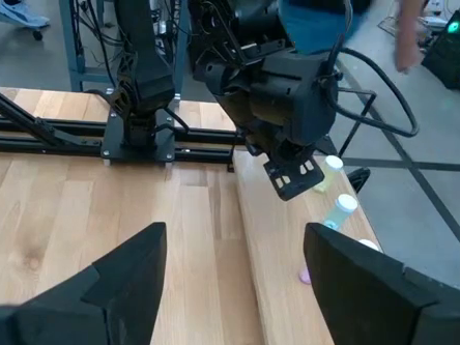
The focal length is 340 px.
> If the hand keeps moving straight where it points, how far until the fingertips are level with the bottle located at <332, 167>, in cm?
38.7 cm
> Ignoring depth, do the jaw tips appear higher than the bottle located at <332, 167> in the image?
no
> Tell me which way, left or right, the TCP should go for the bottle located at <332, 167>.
right
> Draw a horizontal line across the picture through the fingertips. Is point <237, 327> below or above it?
below
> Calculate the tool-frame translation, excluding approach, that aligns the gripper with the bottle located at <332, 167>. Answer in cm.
right 18.3 cm, then down 9.8 cm
